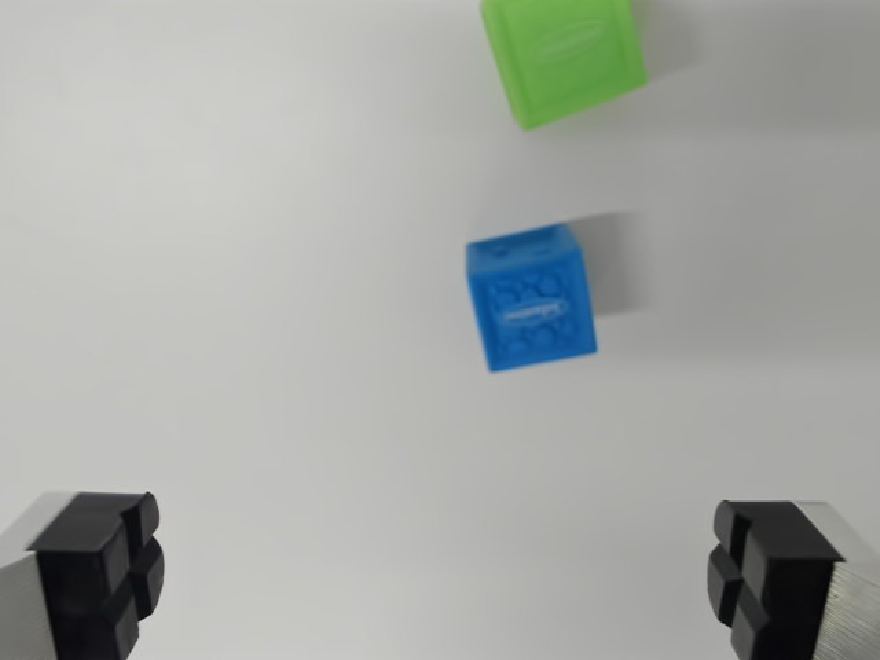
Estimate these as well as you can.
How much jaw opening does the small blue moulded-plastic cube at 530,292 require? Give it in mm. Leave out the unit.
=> 53
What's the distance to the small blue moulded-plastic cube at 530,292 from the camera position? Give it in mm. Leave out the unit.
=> 323
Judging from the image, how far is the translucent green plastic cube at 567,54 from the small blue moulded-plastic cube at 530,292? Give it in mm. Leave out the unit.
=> 102
